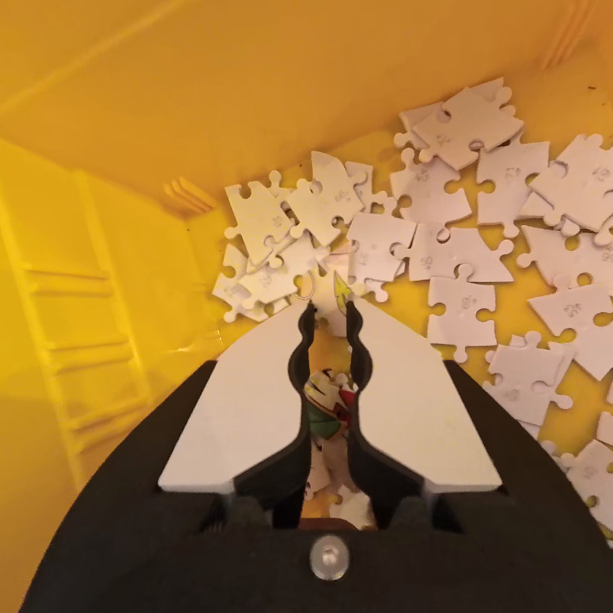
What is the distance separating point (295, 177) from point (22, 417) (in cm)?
12.9

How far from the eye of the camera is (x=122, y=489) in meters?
0.06

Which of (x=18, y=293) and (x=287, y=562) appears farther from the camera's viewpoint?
(x=18, y=293)

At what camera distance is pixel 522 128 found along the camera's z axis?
12.5 cm

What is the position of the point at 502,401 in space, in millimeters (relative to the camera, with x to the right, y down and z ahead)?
(80, 39, 124)

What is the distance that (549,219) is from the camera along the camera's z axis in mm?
117

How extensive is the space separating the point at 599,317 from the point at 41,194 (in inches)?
7.88

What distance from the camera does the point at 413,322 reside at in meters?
0.14

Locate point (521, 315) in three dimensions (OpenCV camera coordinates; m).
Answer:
(0.088, 0.004, 0.126)

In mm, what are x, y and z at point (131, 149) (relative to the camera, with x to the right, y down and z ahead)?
(-60, -54, 124)

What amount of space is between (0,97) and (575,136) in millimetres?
185

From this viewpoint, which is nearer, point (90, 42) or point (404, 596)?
point (404, 596)

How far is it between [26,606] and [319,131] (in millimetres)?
152

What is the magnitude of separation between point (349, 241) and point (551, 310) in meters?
0.09

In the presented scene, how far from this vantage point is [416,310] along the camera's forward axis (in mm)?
137

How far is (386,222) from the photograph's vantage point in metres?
0.14

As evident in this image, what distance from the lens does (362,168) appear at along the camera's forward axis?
14.3cm

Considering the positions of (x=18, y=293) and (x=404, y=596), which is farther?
(x=18, y=293)

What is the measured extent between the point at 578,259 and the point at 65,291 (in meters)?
0.18

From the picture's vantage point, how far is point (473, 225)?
0.433 feet

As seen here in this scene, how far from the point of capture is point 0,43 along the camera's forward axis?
0.09 m
